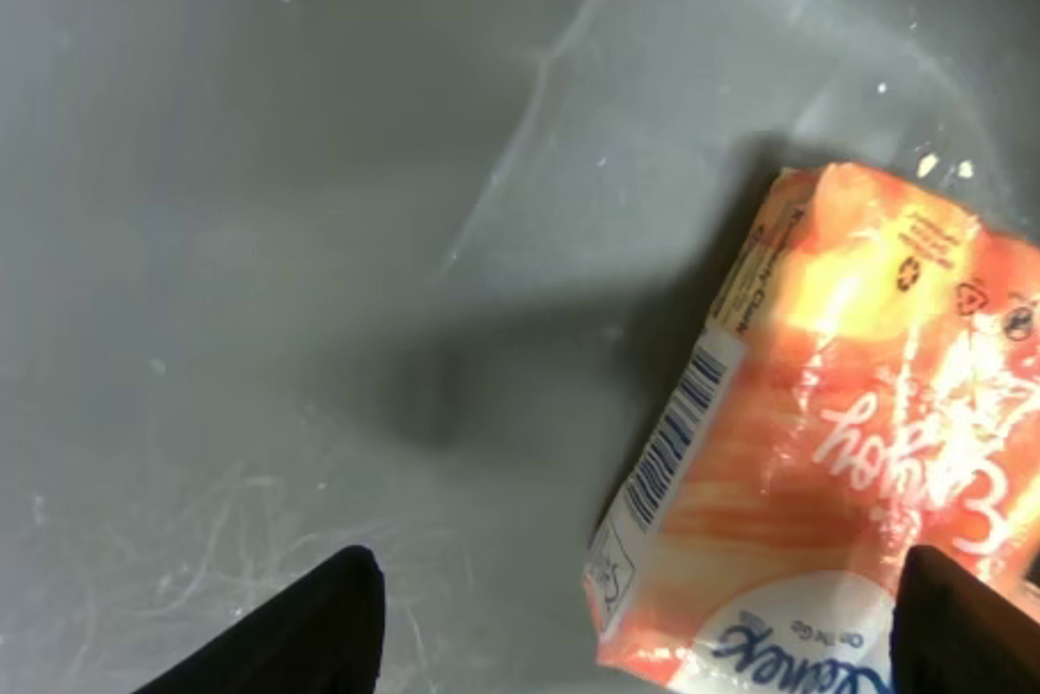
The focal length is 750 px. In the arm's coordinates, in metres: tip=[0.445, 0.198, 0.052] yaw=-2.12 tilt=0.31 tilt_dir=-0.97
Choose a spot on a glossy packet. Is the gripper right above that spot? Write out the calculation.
Glossy packet: at (915, 367)
Where the gripper would land: (617, 577)
Error right in the picture ≈ 0.036 m
Error up in the picture ≈ 0.029 m
Picture right, in the arm's axes = (cos(yaw), sin(yaw)) = (cos(-2.12), sin(-2.12)) = (-0.522, -0.853)
Picture up, in the arm's axes = (-sin(yaw), cos(yaw)) = (0.853, -0.522)
Move = error right × picture right + error up × picture up = 0.036 × (-0.522, -0.853) + 0.029 × (0.853, -0.522) = (0.006, -0.046) m
Goal = tip + move = (0.445, 0.198) + (0.006, -0.046) = (0.451, 0.152) m
Length of the move = √(0.006² + (-0.046)²) = 0.046 m
Lined up (within 0.02 m)? 0.046 ≥ 0.02, so no
